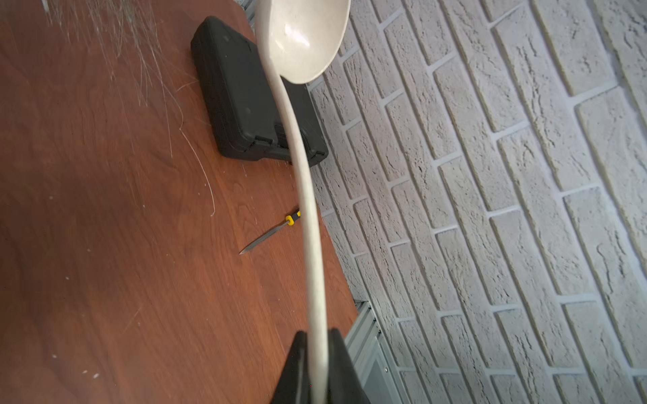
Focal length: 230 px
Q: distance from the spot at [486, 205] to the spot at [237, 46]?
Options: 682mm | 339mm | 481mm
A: 481mm
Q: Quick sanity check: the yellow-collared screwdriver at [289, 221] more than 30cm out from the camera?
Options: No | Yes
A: Yes
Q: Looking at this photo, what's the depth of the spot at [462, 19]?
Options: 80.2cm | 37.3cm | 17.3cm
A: 37.3cm
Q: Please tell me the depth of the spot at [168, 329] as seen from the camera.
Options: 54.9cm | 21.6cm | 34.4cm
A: 21.6cm
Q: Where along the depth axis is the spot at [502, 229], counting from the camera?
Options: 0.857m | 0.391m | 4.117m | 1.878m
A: 0.391m
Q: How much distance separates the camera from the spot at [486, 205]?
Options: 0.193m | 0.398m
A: 0.398m
